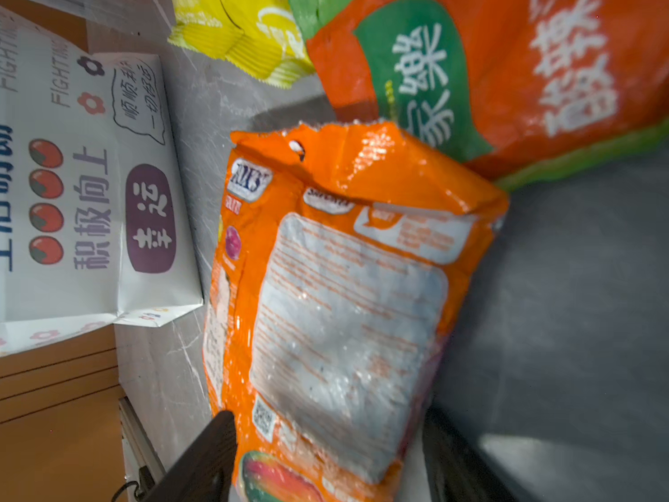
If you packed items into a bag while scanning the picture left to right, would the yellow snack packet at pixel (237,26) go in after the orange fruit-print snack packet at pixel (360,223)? No.
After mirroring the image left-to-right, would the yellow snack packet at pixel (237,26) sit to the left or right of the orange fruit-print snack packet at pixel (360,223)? Right.
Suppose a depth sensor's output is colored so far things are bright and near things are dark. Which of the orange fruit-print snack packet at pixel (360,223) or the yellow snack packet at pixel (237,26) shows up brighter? The yellow snack packet.
